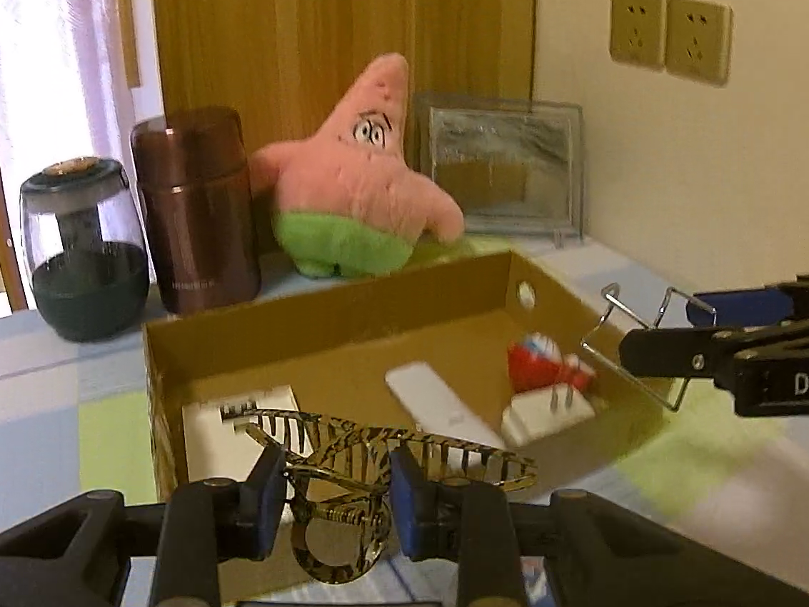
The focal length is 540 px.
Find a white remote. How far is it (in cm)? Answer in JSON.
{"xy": [437, 404], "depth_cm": 39.2}
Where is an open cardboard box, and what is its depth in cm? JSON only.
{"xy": [326, 303], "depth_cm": 44.1}
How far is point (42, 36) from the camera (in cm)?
101.9
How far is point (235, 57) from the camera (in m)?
0.509
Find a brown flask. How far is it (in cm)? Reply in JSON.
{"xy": [198, 210], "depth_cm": 47.5}
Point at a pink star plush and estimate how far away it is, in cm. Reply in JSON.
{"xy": [362, 174], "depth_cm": 50.6}
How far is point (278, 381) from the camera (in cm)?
43.0
